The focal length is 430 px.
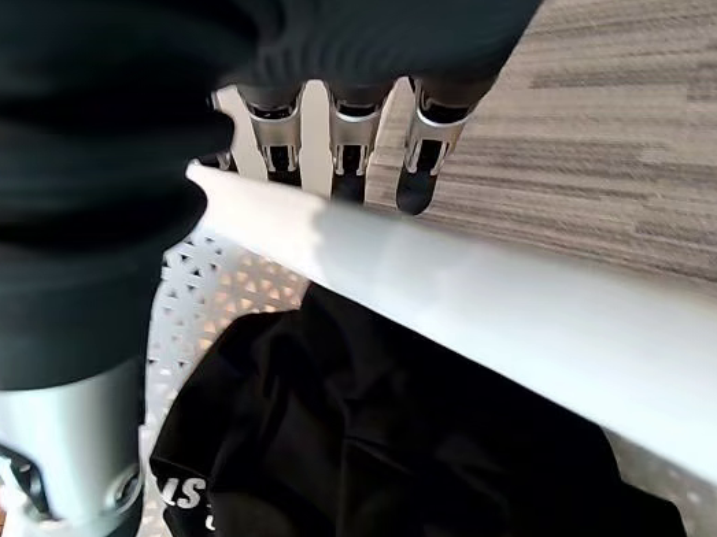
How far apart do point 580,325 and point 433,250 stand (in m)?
0.034

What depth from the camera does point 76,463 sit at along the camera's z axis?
0.204ft

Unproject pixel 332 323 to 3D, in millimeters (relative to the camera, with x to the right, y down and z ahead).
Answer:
(-10, 21, 161)

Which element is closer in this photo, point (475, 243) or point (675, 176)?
point (475, 243)

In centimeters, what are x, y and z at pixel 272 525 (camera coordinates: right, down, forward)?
(-2.7, 8.1, 12.8)

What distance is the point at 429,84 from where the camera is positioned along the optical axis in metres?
0.105

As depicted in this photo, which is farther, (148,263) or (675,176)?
(675,176)

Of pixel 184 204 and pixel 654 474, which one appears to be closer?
pixel 184 204

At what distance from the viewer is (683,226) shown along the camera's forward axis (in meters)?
0.559

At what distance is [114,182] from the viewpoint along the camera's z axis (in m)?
0.050

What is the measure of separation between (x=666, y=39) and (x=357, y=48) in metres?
0.707

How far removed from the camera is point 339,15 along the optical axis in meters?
0.067

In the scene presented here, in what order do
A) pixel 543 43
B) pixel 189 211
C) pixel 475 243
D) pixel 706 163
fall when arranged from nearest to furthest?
pixel 189 211 < pixel 475 243 < pixel 706 163 < pixel 543 43

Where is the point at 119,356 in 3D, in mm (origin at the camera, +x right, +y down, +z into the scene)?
(-36, 13, 61)

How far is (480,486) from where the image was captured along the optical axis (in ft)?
0.391

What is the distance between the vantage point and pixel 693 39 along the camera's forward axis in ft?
1.953

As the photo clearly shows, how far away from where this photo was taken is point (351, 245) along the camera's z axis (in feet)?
0.350

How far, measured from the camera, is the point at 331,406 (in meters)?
0.147

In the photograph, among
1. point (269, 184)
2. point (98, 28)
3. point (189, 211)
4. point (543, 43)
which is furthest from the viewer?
point (543, 43)

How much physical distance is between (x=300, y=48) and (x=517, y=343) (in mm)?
66

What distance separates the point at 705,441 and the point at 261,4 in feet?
0.287

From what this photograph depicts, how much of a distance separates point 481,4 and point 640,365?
6.2 centimetres
